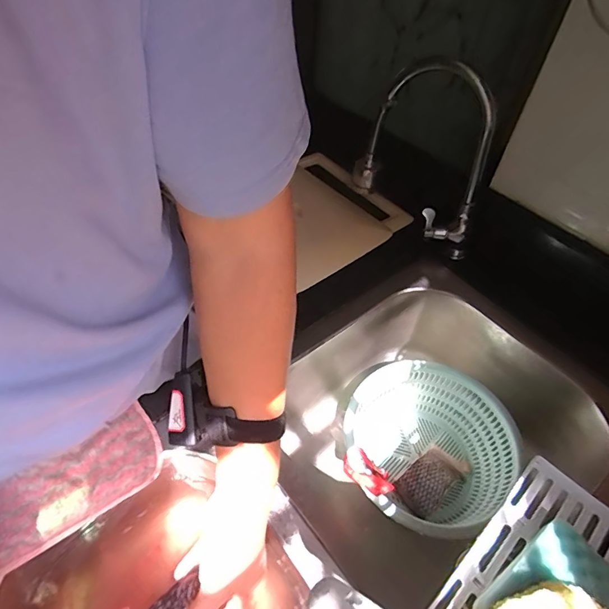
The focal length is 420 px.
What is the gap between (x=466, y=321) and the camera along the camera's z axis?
2.266 feet

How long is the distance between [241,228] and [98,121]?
11.2 centimetres

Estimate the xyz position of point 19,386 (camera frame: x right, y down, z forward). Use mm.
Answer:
(-187, 54, 279)

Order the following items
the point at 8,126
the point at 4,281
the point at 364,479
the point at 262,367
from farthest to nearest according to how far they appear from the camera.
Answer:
the point at 364,479 > the point at 262,367 > the point at 4,281 > the point at 8,126

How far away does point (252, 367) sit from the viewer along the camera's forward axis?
0.35 metres

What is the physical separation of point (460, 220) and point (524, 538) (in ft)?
1.48

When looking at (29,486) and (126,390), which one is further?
(29,486)

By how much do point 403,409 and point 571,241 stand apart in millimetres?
373

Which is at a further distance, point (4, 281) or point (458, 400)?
point (458, 400)

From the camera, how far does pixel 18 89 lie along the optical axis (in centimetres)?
18.0

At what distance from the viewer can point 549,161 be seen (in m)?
0.72

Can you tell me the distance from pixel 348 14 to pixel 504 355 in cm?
70.6

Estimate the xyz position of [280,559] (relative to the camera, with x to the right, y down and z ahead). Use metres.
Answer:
(-0.028, 0.296, 0.494)

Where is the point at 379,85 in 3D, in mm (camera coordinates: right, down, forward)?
(150, -437, 847)

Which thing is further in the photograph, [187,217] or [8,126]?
[187,217]

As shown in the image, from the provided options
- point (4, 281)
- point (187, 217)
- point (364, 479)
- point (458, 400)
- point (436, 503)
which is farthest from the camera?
point (458, 400)

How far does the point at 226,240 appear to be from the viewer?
0.32m

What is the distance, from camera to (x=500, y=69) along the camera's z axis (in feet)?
2.02

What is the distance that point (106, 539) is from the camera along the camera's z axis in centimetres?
51.0

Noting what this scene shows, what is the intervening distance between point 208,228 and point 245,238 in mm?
29

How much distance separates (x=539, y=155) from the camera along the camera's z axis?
0.72 m

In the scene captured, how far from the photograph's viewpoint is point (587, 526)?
40.9 centimetres

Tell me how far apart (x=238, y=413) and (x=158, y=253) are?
147 mm
